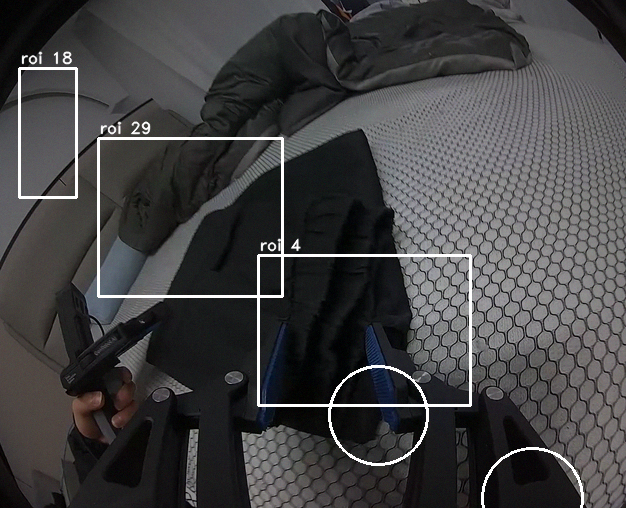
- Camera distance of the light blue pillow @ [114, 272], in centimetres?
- 84.0 cm
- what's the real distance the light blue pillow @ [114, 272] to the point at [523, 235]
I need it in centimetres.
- 124.4 cm
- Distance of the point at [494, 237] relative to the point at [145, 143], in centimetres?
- 234.2 cm
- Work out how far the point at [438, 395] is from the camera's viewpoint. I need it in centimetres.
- 6.0 cm
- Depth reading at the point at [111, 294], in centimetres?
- 78.5 cm
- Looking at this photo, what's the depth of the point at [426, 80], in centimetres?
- 38.4 cm
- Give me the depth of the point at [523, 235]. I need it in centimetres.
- 12.3 cm
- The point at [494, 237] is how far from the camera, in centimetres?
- 13.8 cm
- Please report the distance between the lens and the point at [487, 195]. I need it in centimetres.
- 15.8 cm
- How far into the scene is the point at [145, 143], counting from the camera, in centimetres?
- 162.0 cm
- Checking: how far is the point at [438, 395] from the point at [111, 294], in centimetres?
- 115.3 cm
